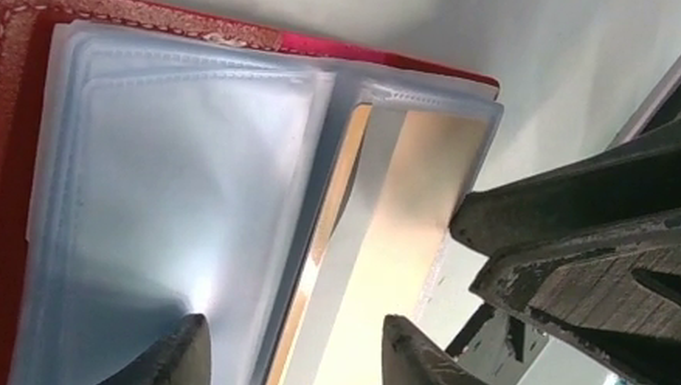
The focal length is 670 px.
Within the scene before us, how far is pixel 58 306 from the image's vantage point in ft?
0.362

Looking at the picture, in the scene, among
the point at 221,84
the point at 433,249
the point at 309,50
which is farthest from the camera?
the point at 433,249

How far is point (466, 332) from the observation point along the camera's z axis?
0.314 meters

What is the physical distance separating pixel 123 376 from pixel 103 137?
3.8 cm

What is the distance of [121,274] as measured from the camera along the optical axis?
118mm

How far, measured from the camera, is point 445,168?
0.178 metres

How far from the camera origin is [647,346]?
7.01 inches

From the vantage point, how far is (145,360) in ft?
0.356

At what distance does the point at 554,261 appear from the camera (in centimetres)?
16.3

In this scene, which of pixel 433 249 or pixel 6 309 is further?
pixel 433 249

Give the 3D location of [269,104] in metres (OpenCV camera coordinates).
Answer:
(-0.014, -0.017, 0.129)

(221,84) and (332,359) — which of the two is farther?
(332,359)

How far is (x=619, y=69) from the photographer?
1.031 feet

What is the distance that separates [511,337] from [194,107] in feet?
0.949

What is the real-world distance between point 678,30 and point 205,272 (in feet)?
1.046

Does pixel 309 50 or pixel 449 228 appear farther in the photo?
pixel 449 228

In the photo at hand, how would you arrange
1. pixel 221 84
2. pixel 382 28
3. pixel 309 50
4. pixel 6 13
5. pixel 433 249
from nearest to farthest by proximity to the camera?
pixel 6 13, pixel 221 84, pixel 309 50, pixel 382 28, pixel 433 249

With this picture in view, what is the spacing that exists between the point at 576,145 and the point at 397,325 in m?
0.209

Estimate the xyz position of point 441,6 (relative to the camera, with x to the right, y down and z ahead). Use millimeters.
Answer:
(26, -47, 178)

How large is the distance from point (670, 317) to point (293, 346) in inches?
3.81

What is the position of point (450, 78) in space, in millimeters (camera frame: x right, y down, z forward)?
(29, -30, 185)

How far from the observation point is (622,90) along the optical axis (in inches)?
13.11

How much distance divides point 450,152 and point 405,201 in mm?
18
